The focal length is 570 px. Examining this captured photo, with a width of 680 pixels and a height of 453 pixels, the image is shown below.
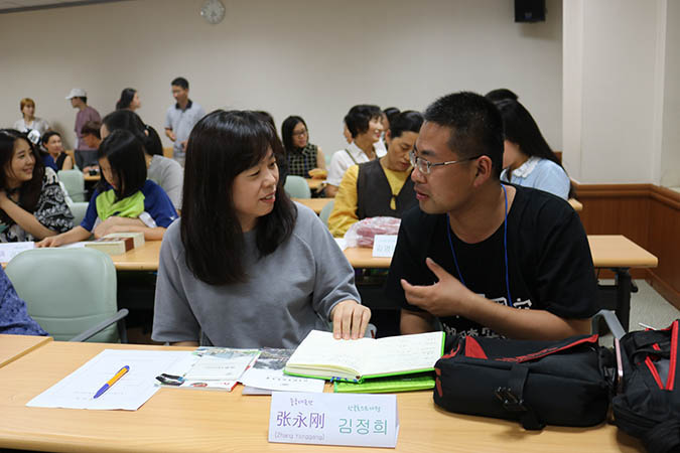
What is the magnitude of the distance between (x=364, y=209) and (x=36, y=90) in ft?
26.8

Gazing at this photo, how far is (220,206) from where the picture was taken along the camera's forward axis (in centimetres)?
164

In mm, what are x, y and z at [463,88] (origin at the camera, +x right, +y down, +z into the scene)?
(1643, -1837, 7512)

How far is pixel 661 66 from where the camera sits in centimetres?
385

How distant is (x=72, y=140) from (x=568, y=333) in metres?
9.30

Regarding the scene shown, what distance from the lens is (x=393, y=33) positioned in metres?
7.58

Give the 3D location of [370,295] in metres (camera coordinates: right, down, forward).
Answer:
(0.15, 0.35, 2.90)

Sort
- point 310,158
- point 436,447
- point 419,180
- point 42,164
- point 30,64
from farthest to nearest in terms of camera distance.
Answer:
point 30,64 > point 310,158 > point 42,164 > point 419,180 > point 436,447

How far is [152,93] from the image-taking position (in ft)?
28.3

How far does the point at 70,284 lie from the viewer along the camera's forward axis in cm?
232

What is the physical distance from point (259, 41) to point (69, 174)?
11.5 feet

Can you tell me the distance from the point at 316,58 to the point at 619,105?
4.72 m

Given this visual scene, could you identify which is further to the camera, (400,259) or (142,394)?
(400,259)

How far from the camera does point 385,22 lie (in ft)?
24.8

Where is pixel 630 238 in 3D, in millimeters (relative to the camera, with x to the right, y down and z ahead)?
(2203, 88, 4301)

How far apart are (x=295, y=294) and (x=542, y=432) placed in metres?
0.84

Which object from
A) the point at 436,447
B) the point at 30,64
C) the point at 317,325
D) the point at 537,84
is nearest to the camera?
the point at 436,447

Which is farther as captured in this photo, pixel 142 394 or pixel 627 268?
pixel 627 268

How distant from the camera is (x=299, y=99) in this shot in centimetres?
808

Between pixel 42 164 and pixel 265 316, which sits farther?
pixel 42 164

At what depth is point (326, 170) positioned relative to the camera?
5.95 metres

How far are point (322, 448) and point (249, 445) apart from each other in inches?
5.8

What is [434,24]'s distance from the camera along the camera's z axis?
7.43 meters
